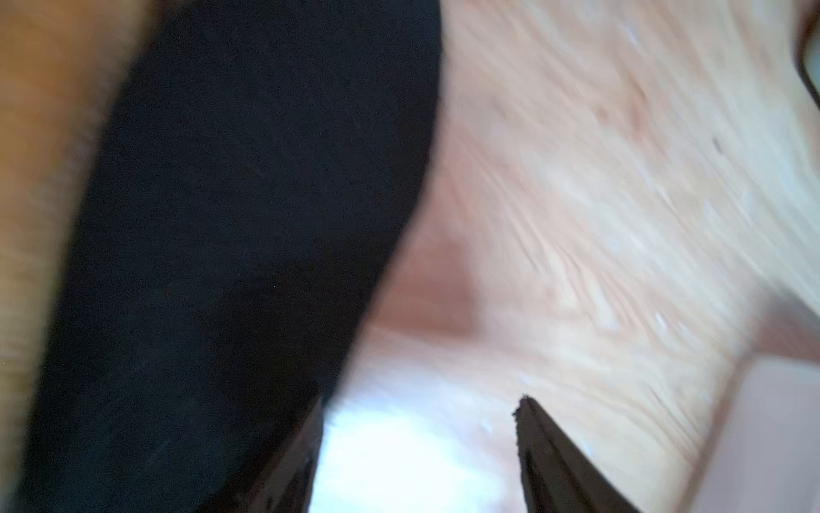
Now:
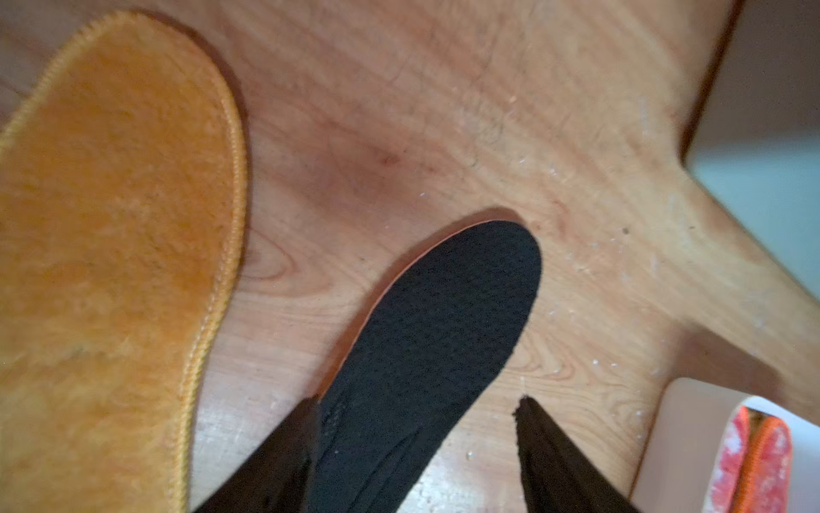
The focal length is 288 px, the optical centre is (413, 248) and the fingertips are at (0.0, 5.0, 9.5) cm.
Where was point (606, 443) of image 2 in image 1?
[663, 432]
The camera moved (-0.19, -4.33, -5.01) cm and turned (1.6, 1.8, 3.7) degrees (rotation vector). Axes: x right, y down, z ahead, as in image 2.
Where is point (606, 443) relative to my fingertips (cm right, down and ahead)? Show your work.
Match in image 1: (663, 432)
Lens distortion: small
With the camera's turn undone = (663, 432) rotated by (-1.6, -1.8, -3.7) degrees = (663, 422)
Shift in x = 663 - 606 = 57 px
Pixels from centre = 663 - 413 = 250 px
Depth = (focal length * move right - pixels from centre * move ahead) / shift = (288 * (-0.19) - 250 * (-5.01)) / 57 = (-54.72 - (-1252.5)) / 57 = 1197.78 / 57 = 21.0 cm
Right of the camera ≈ 14.0 cm
Down from the camera ≈ 13.4 cm
From the fingertips = (right, down, depth) - fingertips = (14.0, 13.4, 21.0) - (0.0, 5.0, 9.5) = (14.0, 8.4, 11.5) cm
Between the fingers? no
